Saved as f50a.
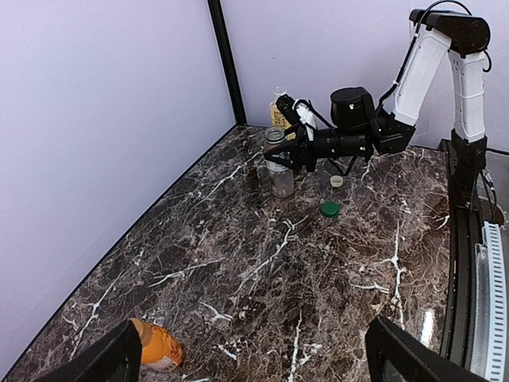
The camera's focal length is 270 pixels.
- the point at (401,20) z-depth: 55 cm.
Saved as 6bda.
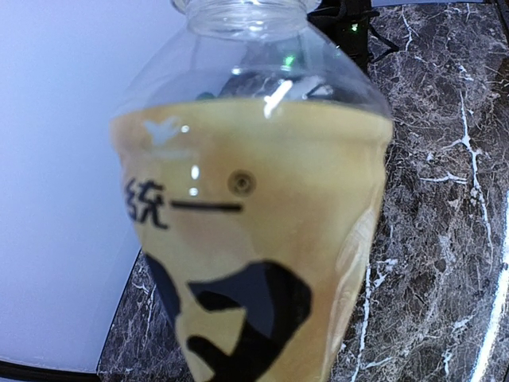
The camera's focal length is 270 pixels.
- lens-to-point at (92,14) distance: 44 cm.
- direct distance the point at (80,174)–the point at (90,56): 25 cm.
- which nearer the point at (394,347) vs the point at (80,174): The point at (394,347).
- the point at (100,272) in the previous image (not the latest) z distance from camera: 55 cm.
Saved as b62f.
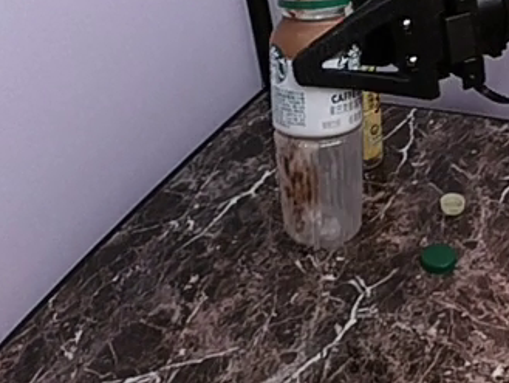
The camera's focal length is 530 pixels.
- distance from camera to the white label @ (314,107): 30 cm.
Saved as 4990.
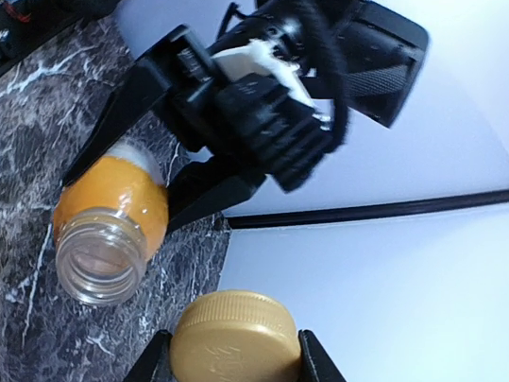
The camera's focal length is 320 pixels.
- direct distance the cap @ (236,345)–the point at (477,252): 87 cm.
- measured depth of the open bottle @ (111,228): 12 cm.
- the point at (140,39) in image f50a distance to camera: 59 cm.
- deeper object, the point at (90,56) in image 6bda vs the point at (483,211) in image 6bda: The point at (90,56) in image 6bda.
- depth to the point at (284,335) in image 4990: 8 cm.
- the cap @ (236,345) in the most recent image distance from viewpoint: 8 cm.
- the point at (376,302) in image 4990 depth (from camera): 72 cm.
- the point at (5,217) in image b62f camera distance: 62 cm.
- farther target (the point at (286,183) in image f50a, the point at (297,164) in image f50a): The point at (286,183) in image f50a.
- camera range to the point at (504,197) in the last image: 74 cm.
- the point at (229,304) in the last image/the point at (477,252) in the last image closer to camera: The point at (229,304) in the last image.
